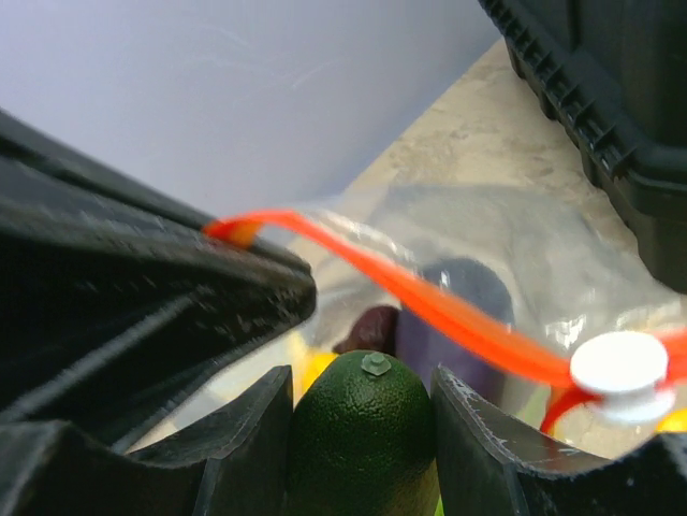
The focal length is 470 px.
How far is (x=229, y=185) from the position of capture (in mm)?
494

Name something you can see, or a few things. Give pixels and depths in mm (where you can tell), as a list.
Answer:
- green round fruit (363, 430): 115 mm
- white slider (617, 371)

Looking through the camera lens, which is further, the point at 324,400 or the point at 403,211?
the point at 403,211

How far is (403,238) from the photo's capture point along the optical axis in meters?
0.449

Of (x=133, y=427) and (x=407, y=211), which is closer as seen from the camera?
(x=133, y=427)

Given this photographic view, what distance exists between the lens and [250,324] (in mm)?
106

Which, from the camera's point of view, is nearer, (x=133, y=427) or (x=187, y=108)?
(x=133, y=427)

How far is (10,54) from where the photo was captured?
0.357 meters

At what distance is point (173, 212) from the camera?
0.305 feet

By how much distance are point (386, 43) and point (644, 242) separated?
1.290 ft

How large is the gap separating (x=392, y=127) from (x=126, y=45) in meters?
0.319

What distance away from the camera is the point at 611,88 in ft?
0.850

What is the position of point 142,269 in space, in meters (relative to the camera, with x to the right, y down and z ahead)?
(-0.034, 0.002, 0.081)

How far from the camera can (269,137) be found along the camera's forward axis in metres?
0.507

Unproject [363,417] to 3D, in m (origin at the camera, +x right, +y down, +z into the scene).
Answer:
(0.005, 0.040, 0.115)

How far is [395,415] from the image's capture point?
11.6 cm

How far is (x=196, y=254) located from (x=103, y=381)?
27 mm

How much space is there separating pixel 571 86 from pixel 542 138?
6.48 inches
